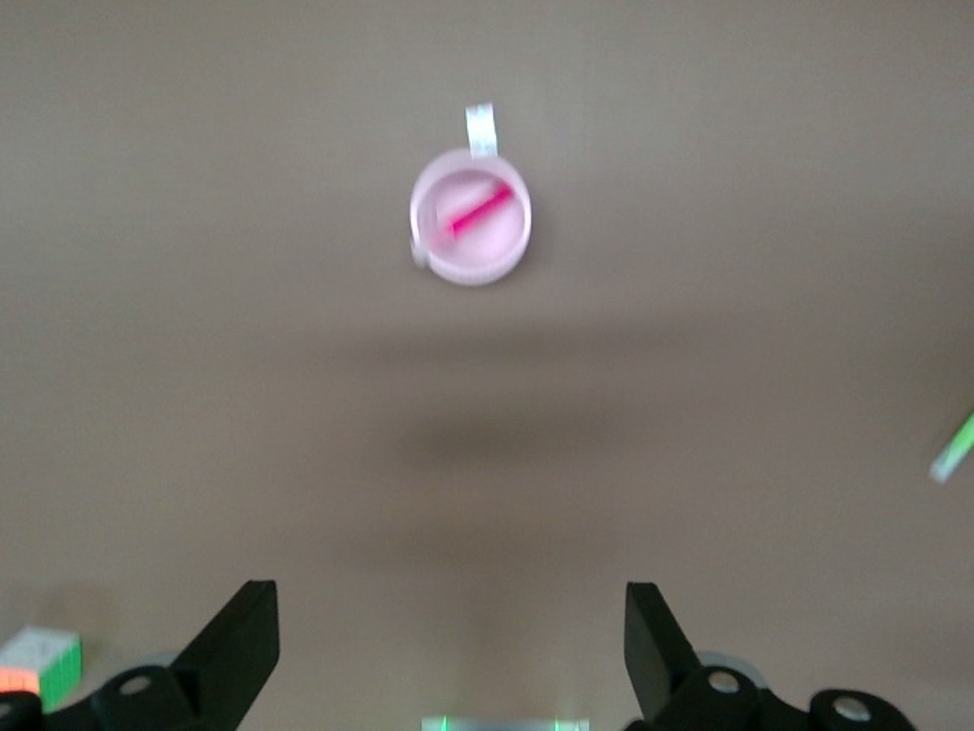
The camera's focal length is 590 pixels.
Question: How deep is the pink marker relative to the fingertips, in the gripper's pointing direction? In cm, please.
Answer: approximately 35.5 cm

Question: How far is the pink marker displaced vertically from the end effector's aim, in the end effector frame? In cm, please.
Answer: up by 16.1 cm

